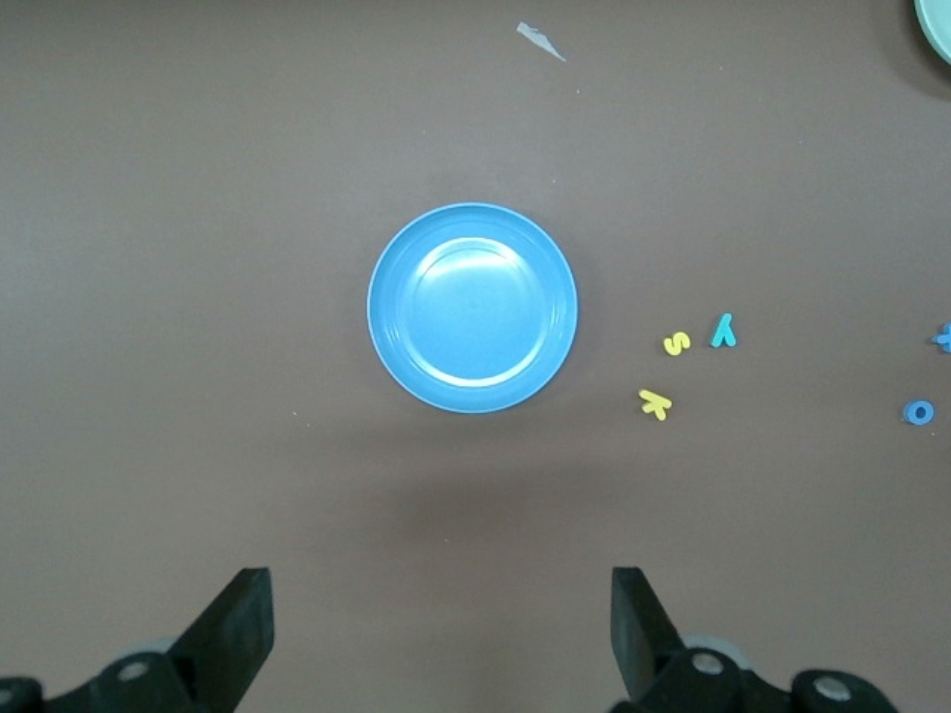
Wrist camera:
With 20 centimetres more along my pointing direction, would I still be short of the blue plate at (x=473, y=297)?
Yes.
How do I reposition the tool tip sideways and up or down so it's aimed at the blue plate at (x=473, y=297)? Round it.
0 centimetres to the right / 9 centimetres up.
